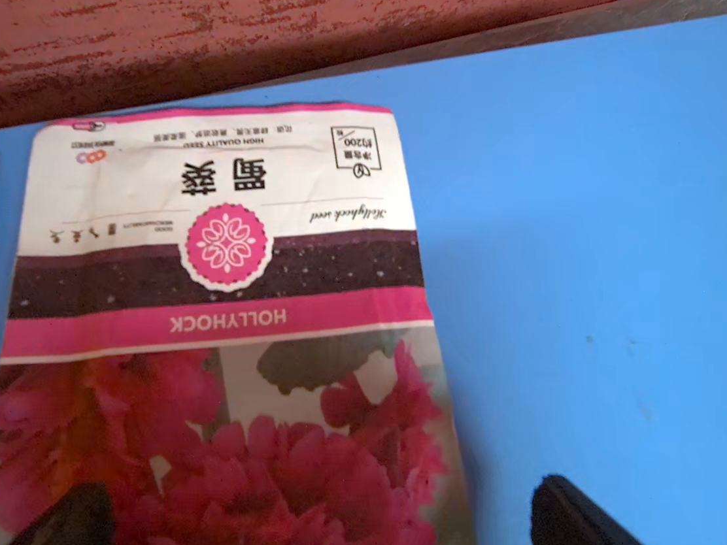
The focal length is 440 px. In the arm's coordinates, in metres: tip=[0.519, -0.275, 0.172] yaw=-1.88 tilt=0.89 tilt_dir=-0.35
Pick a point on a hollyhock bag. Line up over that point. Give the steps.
Hollyhock bag: at (222, 370)
Spot straight below the gripper: (319, 497)
Error right in the image: about -0.025 m
Error up in the image: about 0.027 m
Image right, in the arm's axes = (cos(yaw), sin(yaw)) = (cos(-1.88), sin(-1.88)) = (-0.304, -0.953)
Image up, in the arm's axes = (-sin(yaw), cos(yaw)) = (0.953, -0.304)
Move = error right * image right + error up * image up = -0.025 * (-0.304, -0.953) + 0.027 * (0.953, -0.304) = (0.033, 0.016) m
New position = tip + move = (0.519, -0.275) + (0.033, 0.016) = (0.552, -0.259) m
Length of the move = sqrt(0.033^2 + 0.016^2) = 0.037 m
Lined up to begin with (within 0.02 m)? 0.037 >= 0.02, so no
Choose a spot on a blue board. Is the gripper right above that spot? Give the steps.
Blue board: at (684, 193)
Spot straight below the gripper: (319, 497)
Error right in the image: about 0.117 m
Error up in the image: about 0.080 m
Image right, in the arm's axes = (cos(yaw), sin(yaw)) = (cos(-1.88), sin(-1.88)) = (-0.304, -0.953)
Image up, in the arm's axes = (-sin(yaw), cos(yaw)) = (0.953, -0.304)
Move = error right * image right + error up * image up = 0.117 * (-0.304, -0.953) + 0.080 * (0.953, -0.304) = (0.041, -0.136) m
New position = tip + move = (0.519, -0.275) + (0.041, -0.136) = (0.560, -0.411) m
Length of the move = sqrt(0.041^2 + (-0.136)^2) = 0.142 m
Lined up (within 0.02 m)? 0.142 >= 0.02, so no
